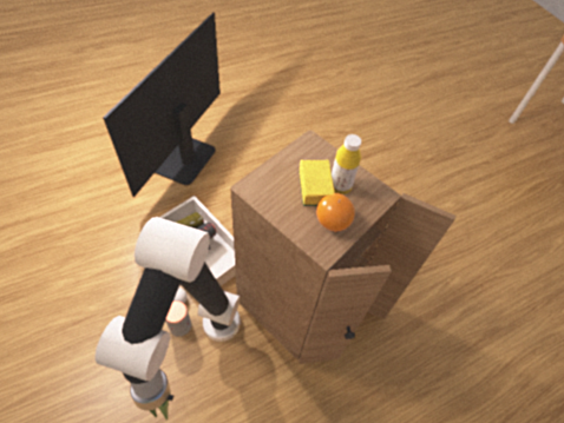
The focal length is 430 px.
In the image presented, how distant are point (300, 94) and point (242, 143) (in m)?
0.404

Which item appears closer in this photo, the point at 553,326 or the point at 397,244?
the point at 397,244

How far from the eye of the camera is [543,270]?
4.999 ft

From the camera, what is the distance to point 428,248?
100.0 cm

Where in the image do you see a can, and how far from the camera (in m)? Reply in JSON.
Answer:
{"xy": [178, 319], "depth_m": 1.233}

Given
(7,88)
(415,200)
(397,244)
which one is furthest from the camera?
(7,88)

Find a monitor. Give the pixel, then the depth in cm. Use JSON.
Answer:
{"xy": [165, 113], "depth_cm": 143.2}

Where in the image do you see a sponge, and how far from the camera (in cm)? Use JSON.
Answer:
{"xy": [315, 182], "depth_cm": 87.2}

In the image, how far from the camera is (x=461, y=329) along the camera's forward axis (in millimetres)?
1385

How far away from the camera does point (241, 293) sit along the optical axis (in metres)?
1.315

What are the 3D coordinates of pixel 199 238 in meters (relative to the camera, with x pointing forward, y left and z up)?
(0.700, 0.130, -0.043)

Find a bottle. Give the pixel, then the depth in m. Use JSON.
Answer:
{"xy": [346, 165], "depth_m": 0.828}

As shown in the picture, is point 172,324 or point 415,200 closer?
point 415,200

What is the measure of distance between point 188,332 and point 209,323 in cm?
7.5

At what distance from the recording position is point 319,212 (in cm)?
82.6

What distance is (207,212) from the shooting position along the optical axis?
1490 millimetres

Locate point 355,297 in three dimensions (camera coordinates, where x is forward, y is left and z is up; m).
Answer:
(0.904, -0.156, -0.181)

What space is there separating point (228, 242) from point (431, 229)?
749mm

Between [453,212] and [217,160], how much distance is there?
3.124 feet

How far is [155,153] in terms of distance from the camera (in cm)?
147.0

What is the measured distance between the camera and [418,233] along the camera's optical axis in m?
0.980
